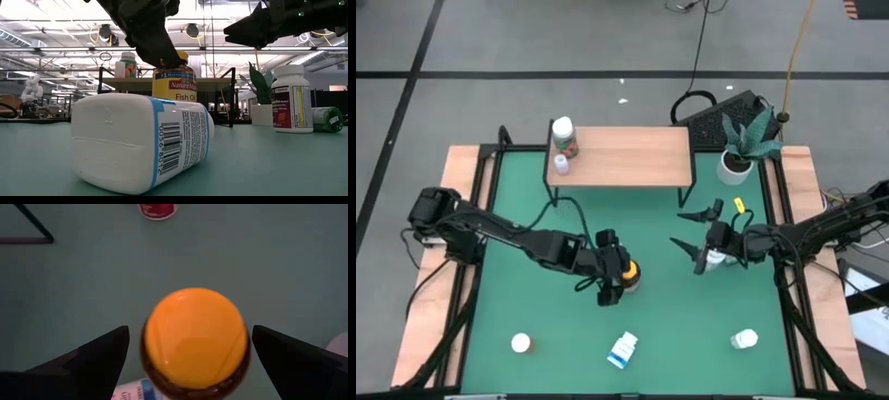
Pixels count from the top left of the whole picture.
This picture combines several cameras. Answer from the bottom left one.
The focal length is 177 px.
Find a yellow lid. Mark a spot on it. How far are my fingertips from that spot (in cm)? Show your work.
Where the fingertips would meet: at (191, 334), depth ≈ 11.0 cm
Yellow lid: at (193, 334), depth ≈ 8.1 cm
Forward = object depth - fingertip depth = 8.1 - 11.0 = -2.9 cm
Right of the fingertips ≈ -0.2 cm
Down from the fingertips ≈ -0.5 cm
Total distance = sqrt(forward^2 + right^2 + down^2) = sqrt((-2.9)^2 + (-0.2)^2 + (-0.5)^2) = 2.9 cm
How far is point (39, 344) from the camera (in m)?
0.228
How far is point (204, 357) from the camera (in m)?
0.078
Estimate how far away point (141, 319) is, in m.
0.230
